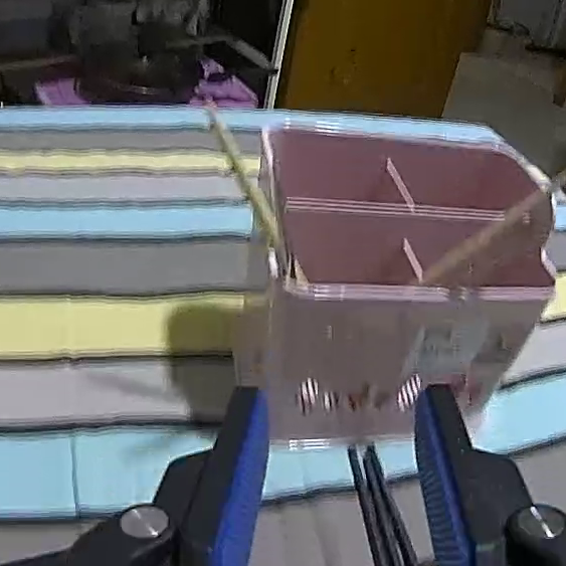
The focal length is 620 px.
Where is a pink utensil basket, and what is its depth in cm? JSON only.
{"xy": [344, 350], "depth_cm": 28.6}
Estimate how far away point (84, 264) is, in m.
0.389
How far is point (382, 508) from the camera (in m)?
0.296
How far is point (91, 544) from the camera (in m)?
0.072
